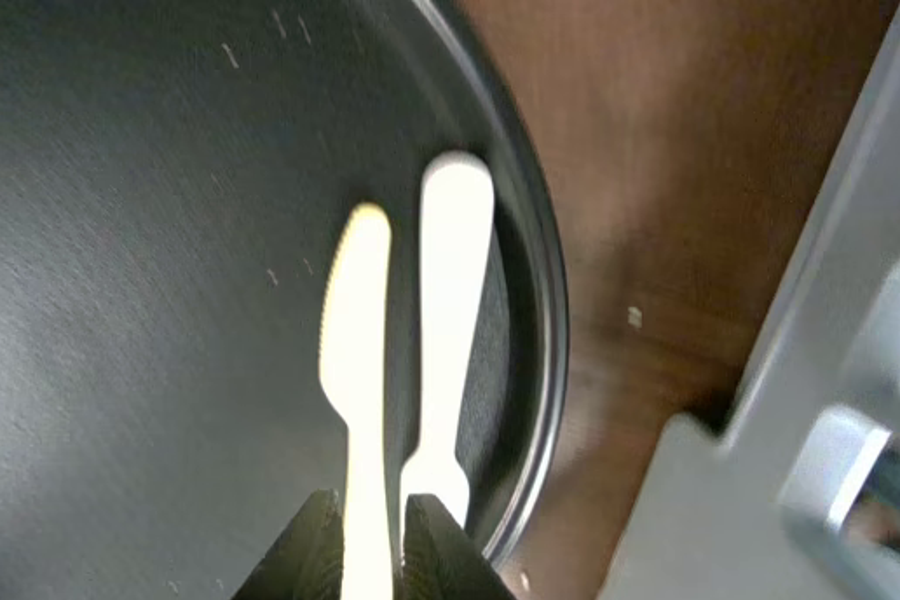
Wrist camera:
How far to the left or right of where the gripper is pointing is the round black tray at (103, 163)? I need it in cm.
left 9
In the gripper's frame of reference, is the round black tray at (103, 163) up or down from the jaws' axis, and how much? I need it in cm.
up 4
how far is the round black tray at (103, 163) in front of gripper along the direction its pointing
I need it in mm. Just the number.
122
